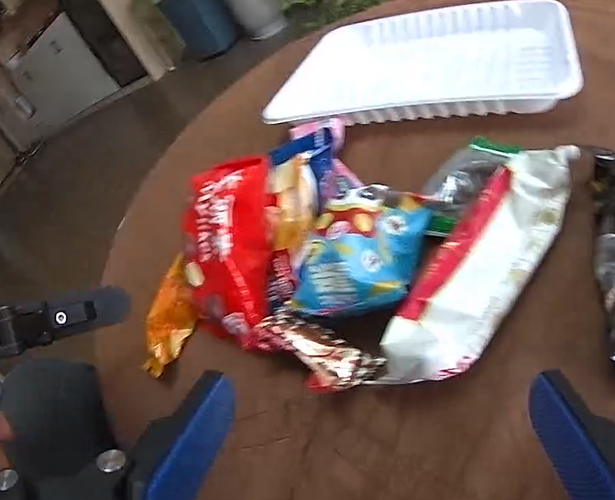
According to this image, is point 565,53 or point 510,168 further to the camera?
point 565,53

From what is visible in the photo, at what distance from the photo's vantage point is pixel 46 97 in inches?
134.90

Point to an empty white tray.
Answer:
[434,60]

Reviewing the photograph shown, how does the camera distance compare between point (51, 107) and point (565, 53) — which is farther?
point (51, 107)

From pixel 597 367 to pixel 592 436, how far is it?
11.8cm

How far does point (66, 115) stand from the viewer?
3.564 m

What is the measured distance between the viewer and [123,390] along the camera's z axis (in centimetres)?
29.3

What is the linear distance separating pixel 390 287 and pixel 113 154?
2546 millimetres

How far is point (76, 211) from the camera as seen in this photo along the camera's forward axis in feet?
6.990

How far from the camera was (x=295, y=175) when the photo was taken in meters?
0.268

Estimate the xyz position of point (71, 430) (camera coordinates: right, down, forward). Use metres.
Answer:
(-0.211, 0.150, 0.298)

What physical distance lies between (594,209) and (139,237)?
409mm

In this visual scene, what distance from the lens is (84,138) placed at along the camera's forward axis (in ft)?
9.906

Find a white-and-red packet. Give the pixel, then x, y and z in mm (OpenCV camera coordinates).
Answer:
(482, 266), at (85, 8, 192)

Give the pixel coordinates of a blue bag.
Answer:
(358, 266)

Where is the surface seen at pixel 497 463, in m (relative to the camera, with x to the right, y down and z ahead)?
(0.080, 0.095, 0.153)

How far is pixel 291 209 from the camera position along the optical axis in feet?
0.861

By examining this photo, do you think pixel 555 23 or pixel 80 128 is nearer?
pixel 555 23

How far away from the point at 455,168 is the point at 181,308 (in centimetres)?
21.2

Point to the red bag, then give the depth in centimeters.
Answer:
[228, 245], 24.0 centimeters

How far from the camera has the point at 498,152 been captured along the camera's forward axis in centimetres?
23.6
